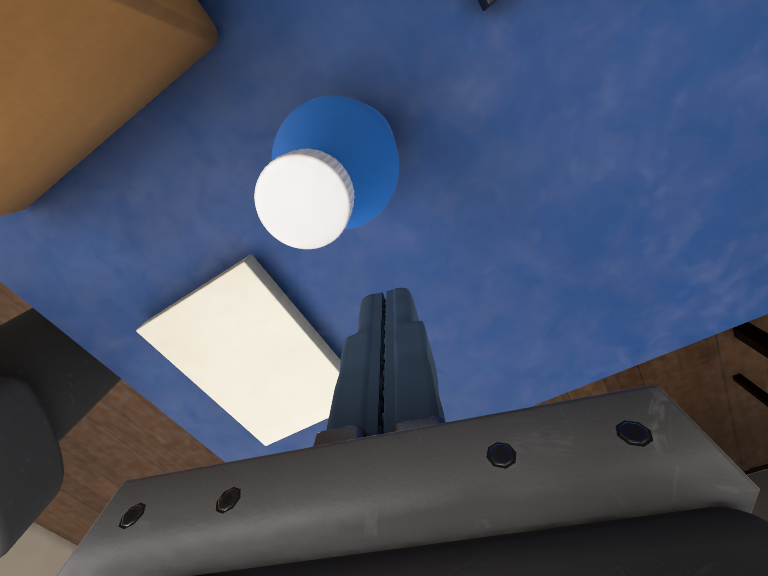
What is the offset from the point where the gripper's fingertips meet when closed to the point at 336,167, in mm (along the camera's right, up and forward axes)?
(-18, 49, -43)

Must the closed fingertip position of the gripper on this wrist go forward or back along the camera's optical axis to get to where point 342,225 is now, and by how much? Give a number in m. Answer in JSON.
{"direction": "back", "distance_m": 0.038}

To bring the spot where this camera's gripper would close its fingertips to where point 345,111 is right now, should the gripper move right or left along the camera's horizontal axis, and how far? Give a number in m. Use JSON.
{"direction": "left", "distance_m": 0.021}

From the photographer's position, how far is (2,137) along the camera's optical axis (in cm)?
21.0

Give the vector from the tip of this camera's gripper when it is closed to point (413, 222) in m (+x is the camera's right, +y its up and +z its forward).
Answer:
(0.027, 0.075, 0.186)

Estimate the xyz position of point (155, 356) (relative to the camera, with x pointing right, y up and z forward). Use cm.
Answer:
(-28.1, -8.4, 42.0)

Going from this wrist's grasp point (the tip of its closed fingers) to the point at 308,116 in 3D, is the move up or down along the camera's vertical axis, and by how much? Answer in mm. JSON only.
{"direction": "up", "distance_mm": 89}

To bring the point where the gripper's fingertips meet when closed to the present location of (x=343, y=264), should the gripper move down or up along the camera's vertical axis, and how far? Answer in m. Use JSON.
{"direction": "up", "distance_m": 0.035}

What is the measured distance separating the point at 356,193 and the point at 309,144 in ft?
0.089

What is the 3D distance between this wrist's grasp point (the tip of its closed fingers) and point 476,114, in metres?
0.227

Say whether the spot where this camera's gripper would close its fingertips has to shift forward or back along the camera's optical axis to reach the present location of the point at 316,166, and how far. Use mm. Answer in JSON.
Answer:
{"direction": "back", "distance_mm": 47}

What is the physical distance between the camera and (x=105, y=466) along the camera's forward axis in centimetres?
163.5

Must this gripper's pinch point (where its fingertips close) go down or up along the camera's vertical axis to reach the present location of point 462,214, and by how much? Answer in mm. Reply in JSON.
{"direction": "up", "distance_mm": 82}

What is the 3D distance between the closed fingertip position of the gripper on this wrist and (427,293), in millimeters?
227

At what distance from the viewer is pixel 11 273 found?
0.369m

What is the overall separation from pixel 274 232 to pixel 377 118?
0.093 metres

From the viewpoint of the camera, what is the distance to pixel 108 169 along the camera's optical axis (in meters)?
0.319

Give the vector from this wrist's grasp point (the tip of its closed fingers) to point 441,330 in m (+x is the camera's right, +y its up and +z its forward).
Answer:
(0.064, -0.040, 0.245)

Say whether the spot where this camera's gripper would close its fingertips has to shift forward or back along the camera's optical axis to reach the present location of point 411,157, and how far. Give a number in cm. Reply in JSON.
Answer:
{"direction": "forward", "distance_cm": 15.8}
